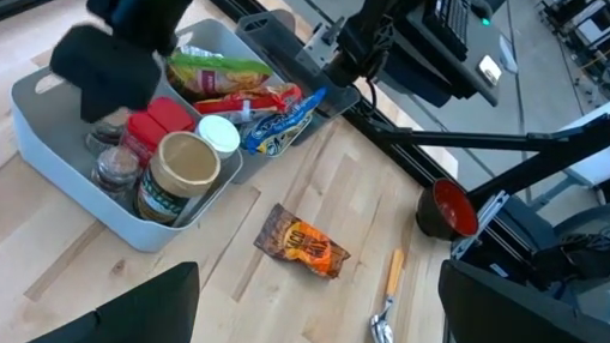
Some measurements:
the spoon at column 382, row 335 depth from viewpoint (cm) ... 51.6
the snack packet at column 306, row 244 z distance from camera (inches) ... 20.2
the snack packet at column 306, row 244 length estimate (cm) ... 11.6
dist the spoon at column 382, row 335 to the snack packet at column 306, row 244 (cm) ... 15.9
